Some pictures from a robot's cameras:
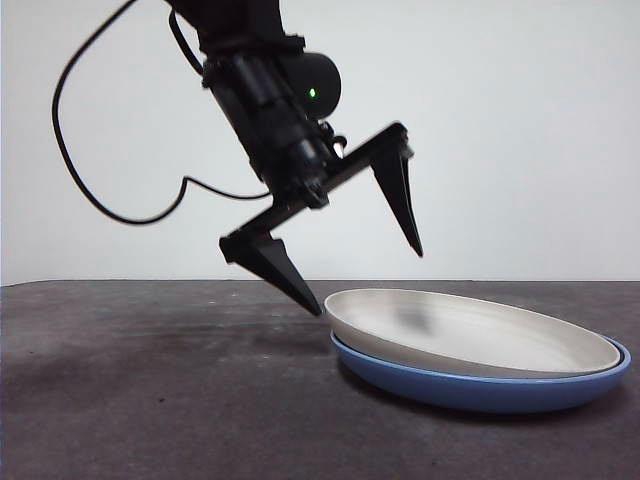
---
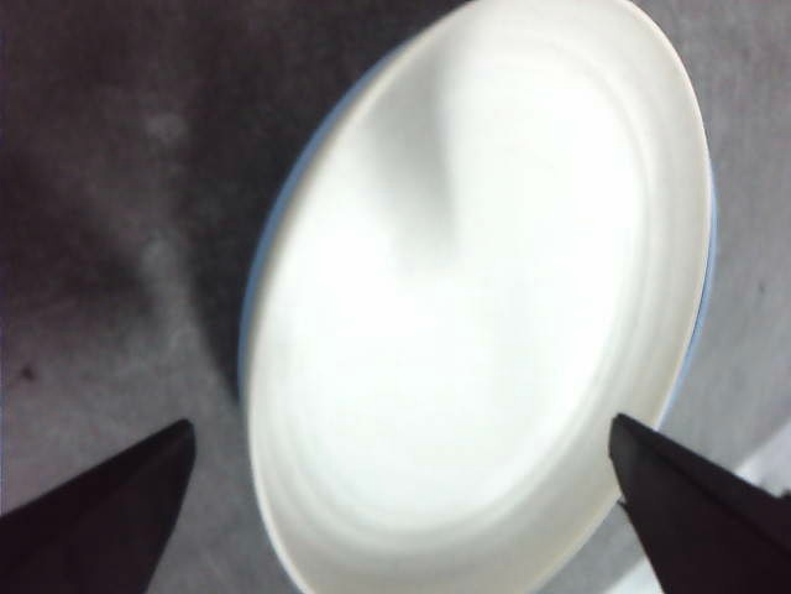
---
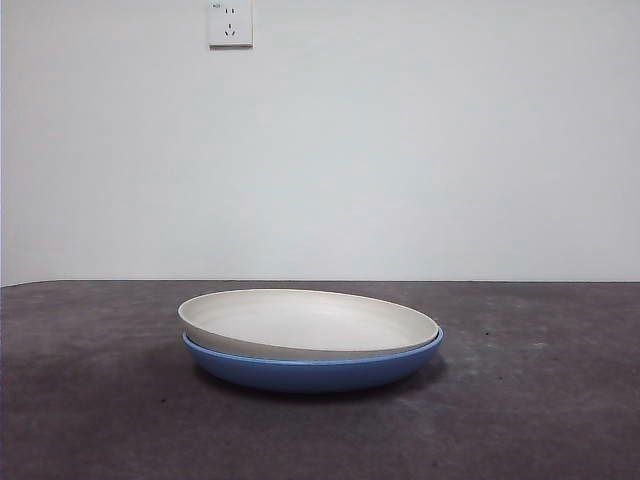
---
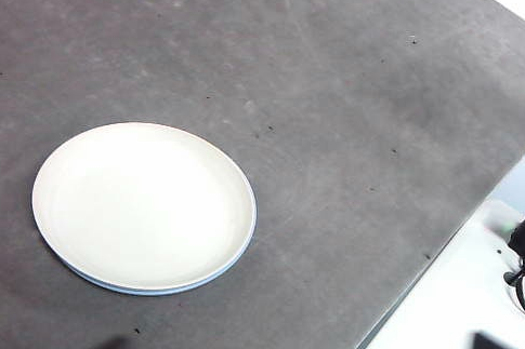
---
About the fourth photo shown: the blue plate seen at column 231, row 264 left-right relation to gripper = left
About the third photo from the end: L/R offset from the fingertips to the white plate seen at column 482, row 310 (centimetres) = right 3
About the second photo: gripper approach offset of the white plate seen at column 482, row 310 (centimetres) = 8
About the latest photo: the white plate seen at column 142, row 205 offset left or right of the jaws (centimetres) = left 16
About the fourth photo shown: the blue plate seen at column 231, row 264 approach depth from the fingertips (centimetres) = 33
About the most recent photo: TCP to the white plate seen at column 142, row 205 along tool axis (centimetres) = 37
